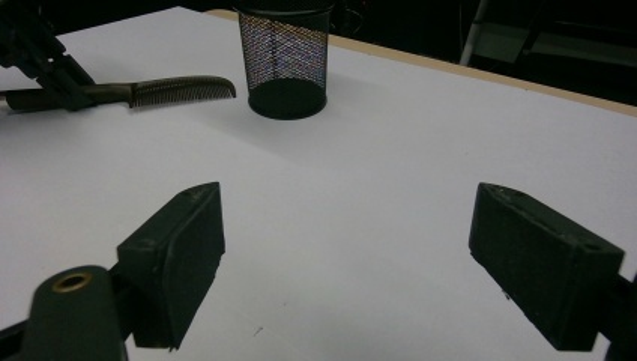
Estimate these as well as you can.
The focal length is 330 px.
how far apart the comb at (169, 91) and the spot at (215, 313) around 26.1 cm
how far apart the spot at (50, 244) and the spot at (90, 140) around 11.6 cm
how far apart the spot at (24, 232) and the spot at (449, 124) around 35.1 cm
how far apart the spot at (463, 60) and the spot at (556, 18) around 82.1 cm
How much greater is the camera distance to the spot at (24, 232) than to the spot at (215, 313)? around 3.6 cm
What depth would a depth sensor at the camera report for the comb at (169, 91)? around 34.7 cm
